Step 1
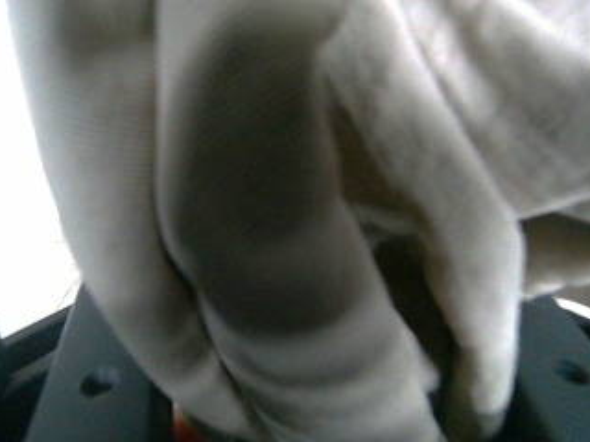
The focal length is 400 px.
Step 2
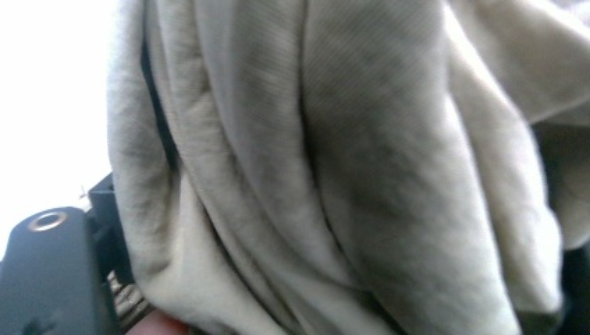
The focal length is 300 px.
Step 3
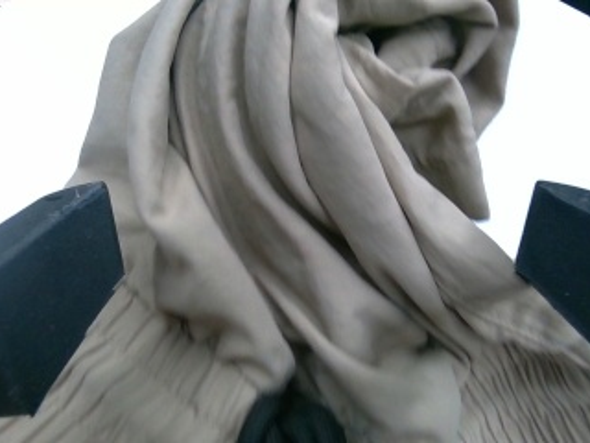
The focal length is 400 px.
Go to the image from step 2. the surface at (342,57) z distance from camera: 4.8 cm.
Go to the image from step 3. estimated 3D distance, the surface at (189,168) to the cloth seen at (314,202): 4.0 cm.
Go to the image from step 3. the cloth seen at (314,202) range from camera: 10.7 cm.
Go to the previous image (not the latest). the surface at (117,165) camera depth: 7.0 cm.
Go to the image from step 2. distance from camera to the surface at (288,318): 6.5 cm.
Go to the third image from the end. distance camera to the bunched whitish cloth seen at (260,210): 5.2 cm.
